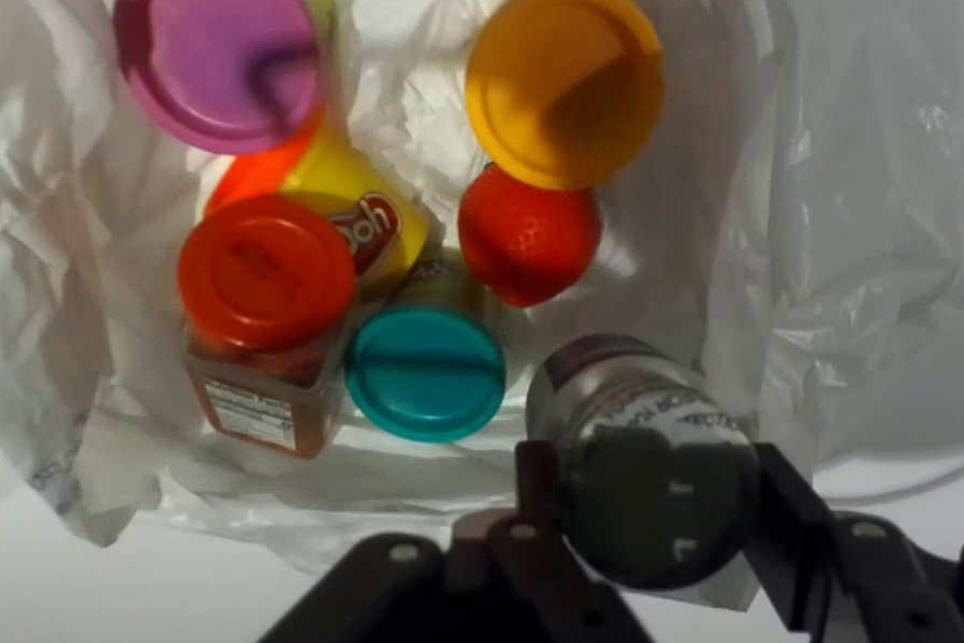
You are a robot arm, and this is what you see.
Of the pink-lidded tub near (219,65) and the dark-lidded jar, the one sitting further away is the pink-lidded tub.
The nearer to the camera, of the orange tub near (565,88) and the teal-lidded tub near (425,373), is the orange tub.
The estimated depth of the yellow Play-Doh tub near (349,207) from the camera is 23 cm.
